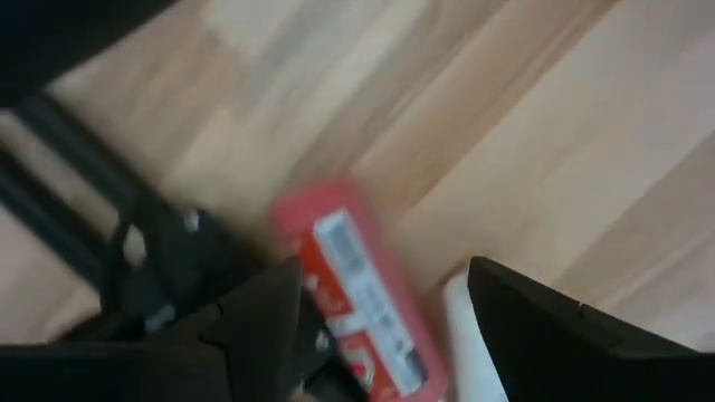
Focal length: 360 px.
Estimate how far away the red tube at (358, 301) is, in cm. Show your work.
Physical span ≈ 4.6 cm
Edge pixels: (325, 318), (402, 280)
Apparent span = sqrt((402 - 325)^2 + (318 - 280)^2) = 86 px
Distance from the camera = focal length * physical span / apparent span = 360 * 4.6 / 86 = 19.3 cm
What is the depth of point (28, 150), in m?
0.235
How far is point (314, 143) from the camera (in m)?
0.221
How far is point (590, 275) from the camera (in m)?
0.214
